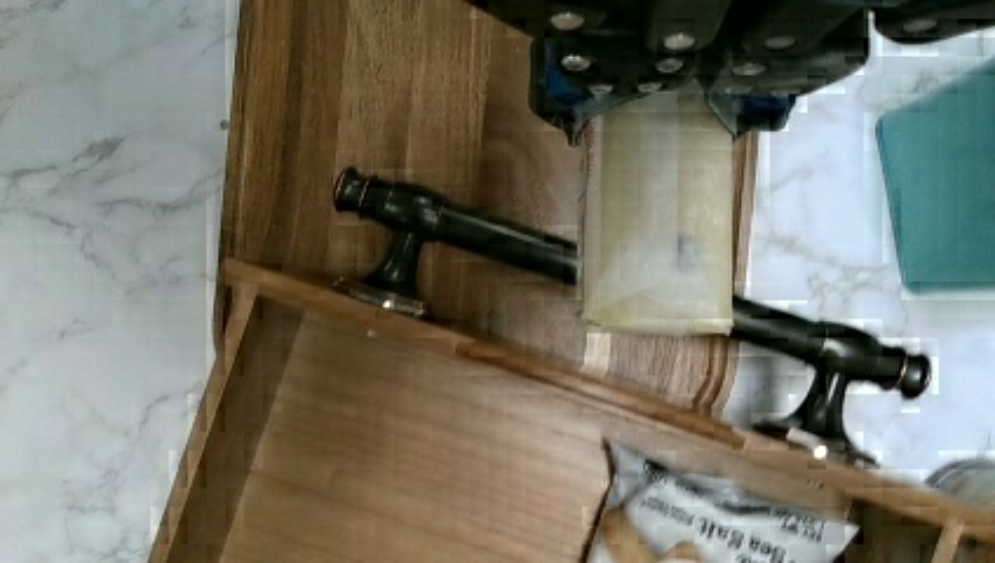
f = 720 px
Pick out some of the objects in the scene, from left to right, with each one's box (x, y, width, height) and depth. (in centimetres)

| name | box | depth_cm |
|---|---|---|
| wooden drawer | [153, 260, 842, 303] | 41.6 |
| wooden cabinet | [153, 0, 842, 563] | 41.6 |
| chip bag | [587, 443, 270, 120] | 37.3 |

